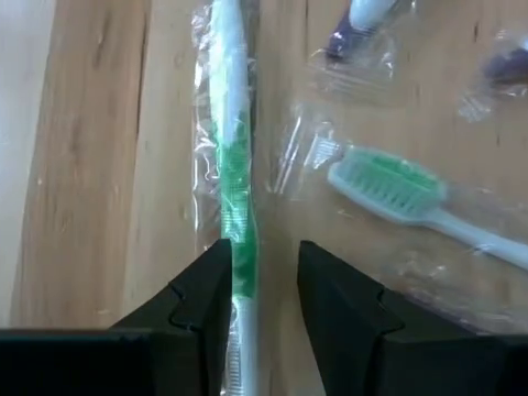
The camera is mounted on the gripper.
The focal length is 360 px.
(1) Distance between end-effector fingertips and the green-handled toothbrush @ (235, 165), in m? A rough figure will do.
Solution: 0.03
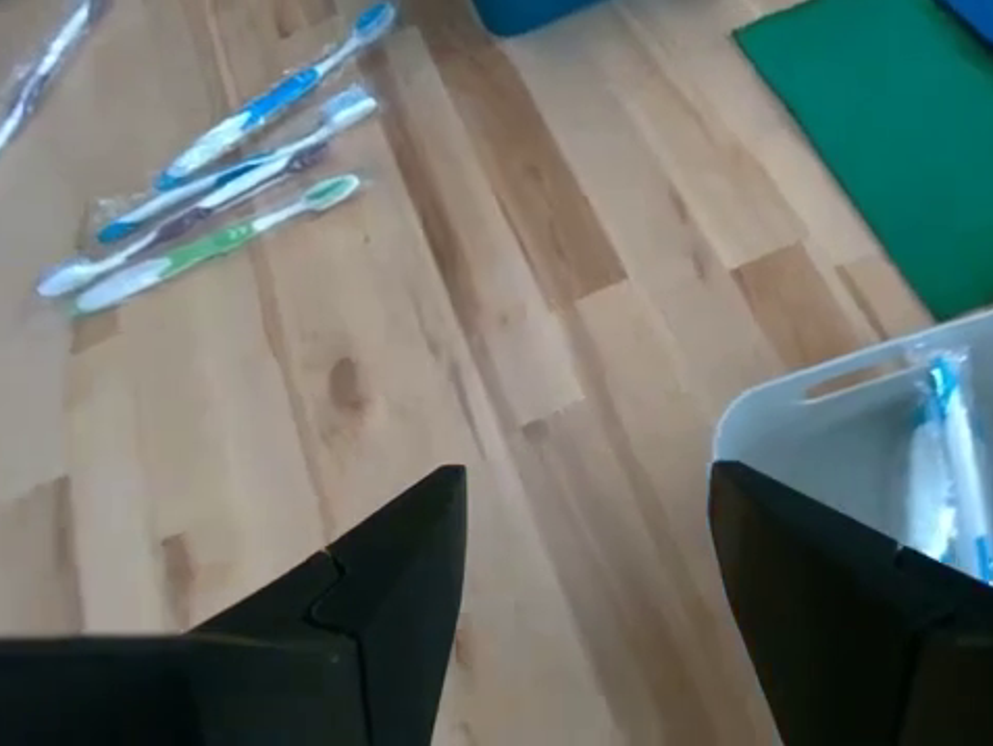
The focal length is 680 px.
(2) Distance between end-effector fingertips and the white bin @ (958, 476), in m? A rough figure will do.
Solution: 0.17
